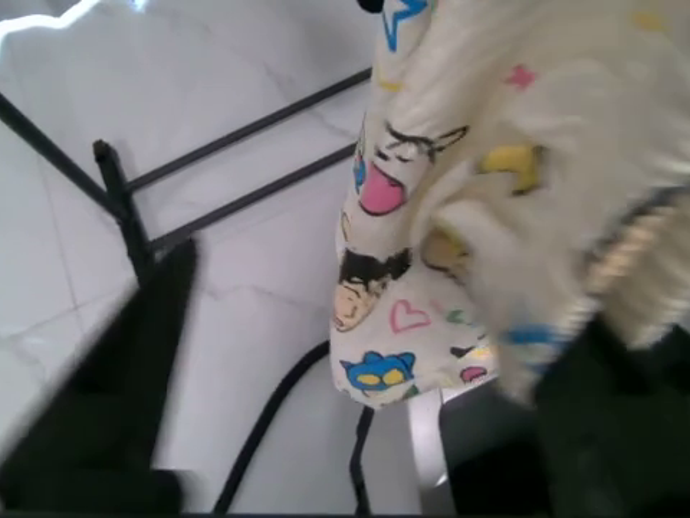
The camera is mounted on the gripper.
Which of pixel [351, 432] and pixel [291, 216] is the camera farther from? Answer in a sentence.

Of pixel [351, 432] and pixel [291, 216], the more remote from the camera is pixel [291, 216].

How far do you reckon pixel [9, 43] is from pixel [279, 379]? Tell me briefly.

distance from pixel [9, 43] to pixel [279, 379] is roughly 971 millimeters

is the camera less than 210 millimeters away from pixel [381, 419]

No

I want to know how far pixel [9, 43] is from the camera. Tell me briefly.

From the lens, pixel [9, 43] is about 980 millimeters away.

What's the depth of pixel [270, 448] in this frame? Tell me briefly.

The depth of pixel [270, 448] is 704 millimeters.

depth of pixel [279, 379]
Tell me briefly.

The depth at pixel [279, 379] is 739 millimeters.

